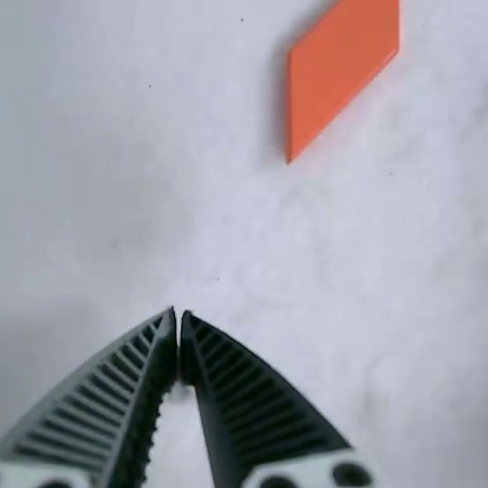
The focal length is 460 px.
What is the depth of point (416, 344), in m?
0.153
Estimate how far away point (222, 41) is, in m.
0.154
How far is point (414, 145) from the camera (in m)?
0.152
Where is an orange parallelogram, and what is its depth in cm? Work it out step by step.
Position in the image: (342, 74)
Opposite edges: (298, 37), (357, 94)
Size in the image = sqrt((357 - 298)^2 + (94 - 37)^2) = 82 px
Physical size: about 2.6 cm
Distance from the camera = focal length * physical size / size in the image = 460 * 2.6 / 82 = 14.6 cm
